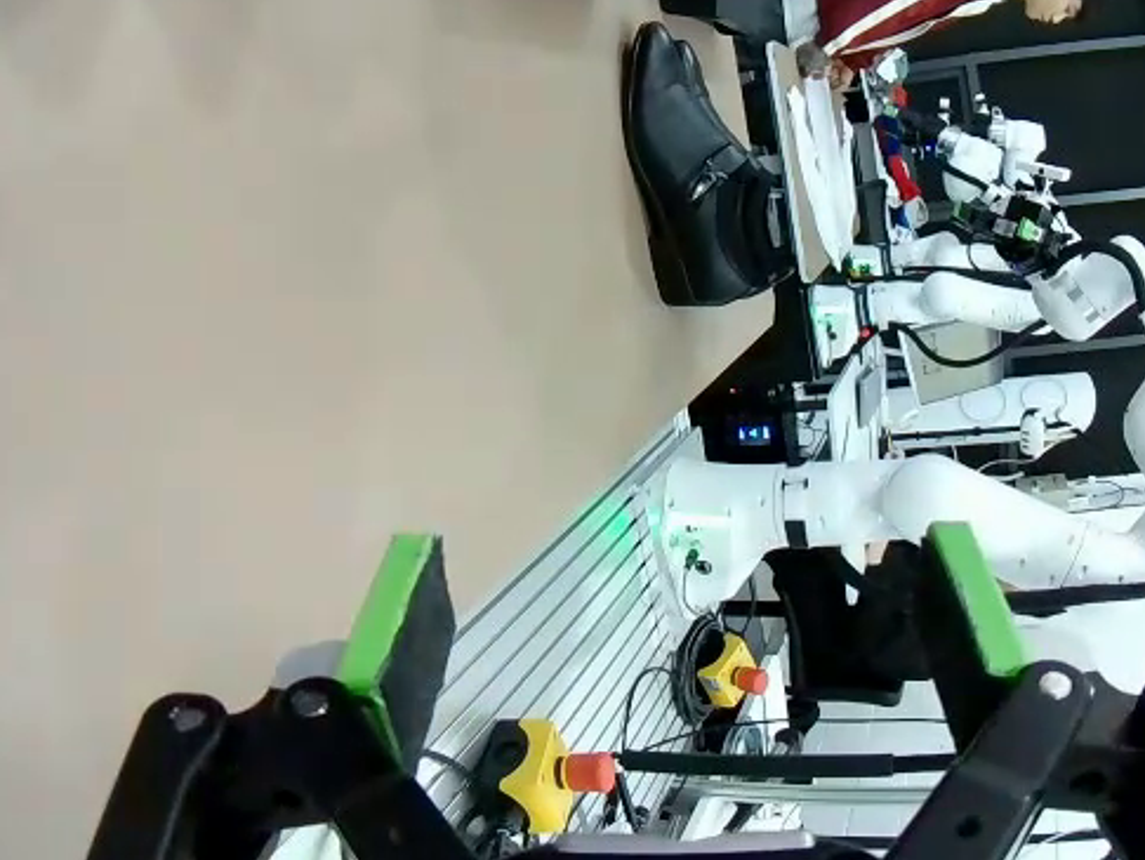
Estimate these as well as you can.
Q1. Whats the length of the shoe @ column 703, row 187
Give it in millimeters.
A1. 256 millimeters

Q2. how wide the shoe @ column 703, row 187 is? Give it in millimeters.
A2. 104 millimeters

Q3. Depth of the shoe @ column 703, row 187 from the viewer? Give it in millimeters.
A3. 752 millimeters

